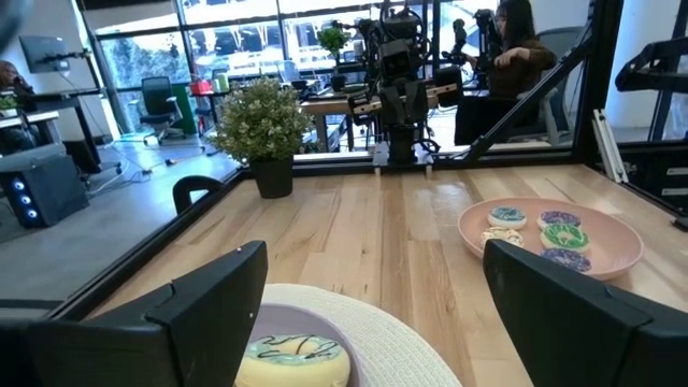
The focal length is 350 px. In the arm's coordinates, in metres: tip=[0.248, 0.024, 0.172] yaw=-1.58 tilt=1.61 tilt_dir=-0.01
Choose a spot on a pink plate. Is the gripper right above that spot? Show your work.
Pink plate: pixel (615, 253)
Where the gripper would land: below the image
Error right in the image ≈ 0.273 m
Error up in the image ≈ 0.246 m
Image right, in the arm's axes = (cos(yaw), sin(yaw)) = (cos(-1.58), sin(-1.58)) = (-0.009, -1.000)
Image up, in the arm's axes = (-sin(yaw), cos(yaw)) = (1.000, -0.009)
Move = error right · image right + error up · image up = 0.273 · (-0.009, -1.000) + 0.246 · (1.000, -0.009) = (0.244, -0.275) m
Target = tip + move = (0.248, 0.024) + (0.244, -0.275) = (0.492, -0.251) m
Length of the move = √(0.244² + (-0.275)²) = 0.368 m
Lined up (within 0.02 m)? 0.368 ≥ 0.02, so no
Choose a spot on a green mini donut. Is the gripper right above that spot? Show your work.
Green mini donut: pixel (562, 235)
Where the gripper would land: below the image
Error right in the image ≈ 0.230 m
Error up in the image ≈ 0.272 m
Image right, in the arm's axes = (cos(yaw), sin(yaw)) = (cos(-1.58), sin(-1.58)) = (-0.009, -1.000)
Image up, in the arm's axes = (-sin(yaw), cos(yaw)) = (1.000, -0.009)
Move = error right · image right + error up · image up = 0.230 · (-0.009, -1.000) + 0.272 · (1.000, -0.009) = (0.270, -0.232) m
Target = tip + move = (0.248, 0.024) + (0.270, -0.232) = (0.518, -0.208) m
Length of the move = √(0.270² + (-0.232)²) = 0.356 m
Lined up (within 0.02 m)? 0.356 ≥ 0.02, so no
